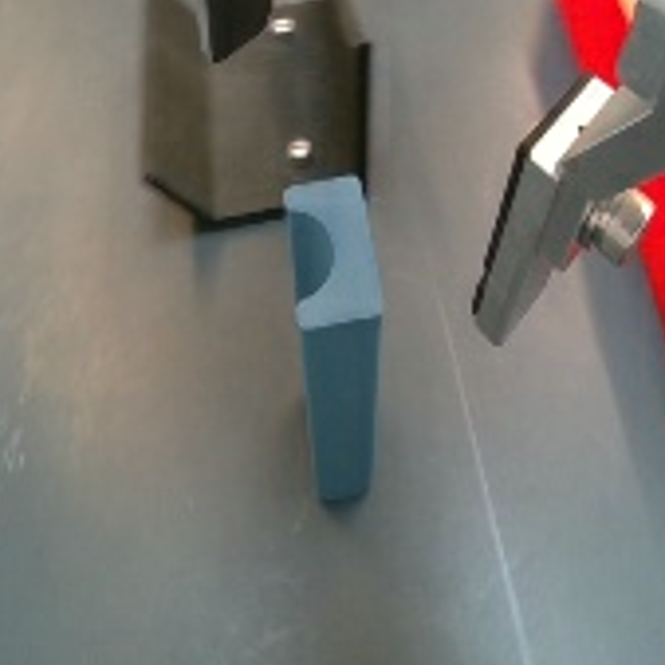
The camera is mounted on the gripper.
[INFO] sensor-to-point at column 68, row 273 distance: 11.7 inches
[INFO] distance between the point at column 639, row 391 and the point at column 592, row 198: 7.6 inches
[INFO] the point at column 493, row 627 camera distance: 9.1 inches
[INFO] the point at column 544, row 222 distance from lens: 4.2 inches
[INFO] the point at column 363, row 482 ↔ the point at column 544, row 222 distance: 6.0 inches
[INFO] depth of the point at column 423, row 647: 9.0 inches
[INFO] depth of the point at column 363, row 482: 9.6 inches
